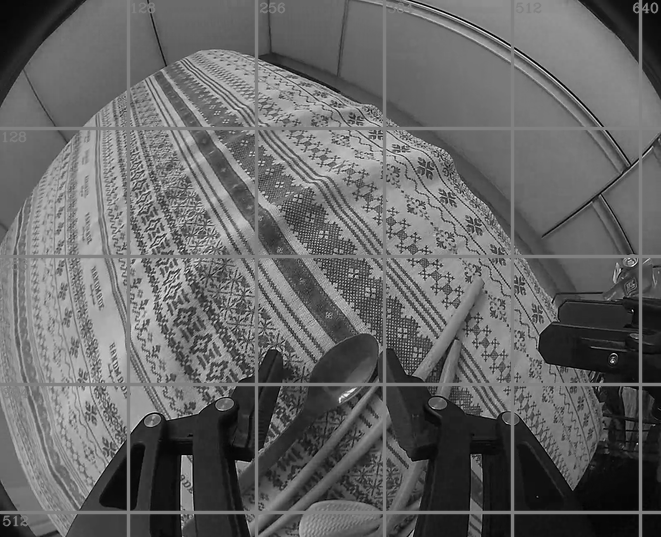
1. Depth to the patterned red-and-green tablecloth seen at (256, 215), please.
5.8 in.
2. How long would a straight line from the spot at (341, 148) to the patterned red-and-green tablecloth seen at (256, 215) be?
~3.6 in
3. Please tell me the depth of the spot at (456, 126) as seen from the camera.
About 18.0 in.
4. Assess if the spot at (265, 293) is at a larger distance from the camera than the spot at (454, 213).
No.
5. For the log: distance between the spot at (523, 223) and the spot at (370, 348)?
Around 24.3 in, point to point.
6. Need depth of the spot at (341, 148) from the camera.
The camera is 7.1 in from the spot at (341, 148).
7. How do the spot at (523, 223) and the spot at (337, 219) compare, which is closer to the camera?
Looks like the spot at (337, 219).
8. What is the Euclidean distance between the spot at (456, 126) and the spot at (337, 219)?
Somewhere around 21.3 in.
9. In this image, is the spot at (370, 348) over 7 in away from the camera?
No.
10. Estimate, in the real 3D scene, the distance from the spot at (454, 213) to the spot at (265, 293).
Looks like 5.6 in.
